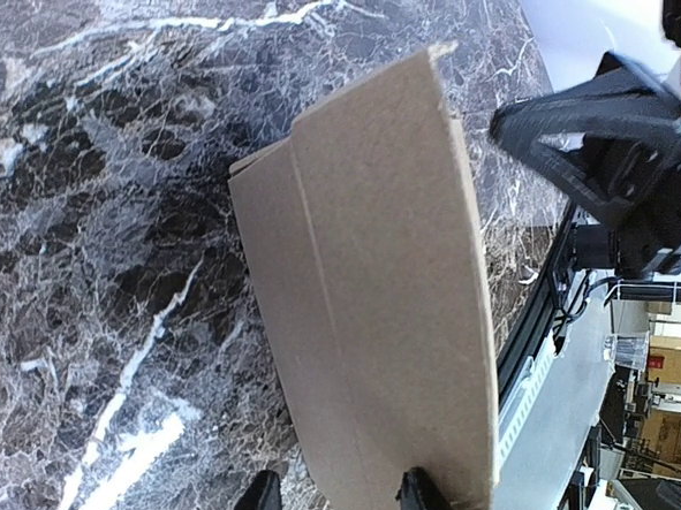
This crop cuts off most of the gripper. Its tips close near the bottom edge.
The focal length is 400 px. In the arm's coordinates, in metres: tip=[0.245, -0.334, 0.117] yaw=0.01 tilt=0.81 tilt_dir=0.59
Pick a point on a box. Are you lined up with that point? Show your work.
Box: pixel (381, 282)
Where the gripper would land, going straight down: (198, 395)
Gap right in the image ≈ 0.003 m
Gap up in the image ≈ 0.053 m
Image right, in the arm's axes = (cos(yaw), sin(yaw)) = (cos(0.01), sin(0.01)) = (1.000, 0.010)
Image up, in the arm's axes = (-sin(yaw), cos(yaw)) = (-0.010, 1.000)
Move = gap right × image right + gap up × image up = 0.003 × (1.000, 0.010) + 0.053 × (-0.010, 1.000) = (0.002, 0.053) m
New position = tip + move = (0.245, -0.334) + (0.002, 0.053) = (0.247, -0.281) m
Distance to move = √(0.002² + 0.053²) = 0.053 m
Lined up (within 0.02 m)? 0.053 ≥ 0.02, so no
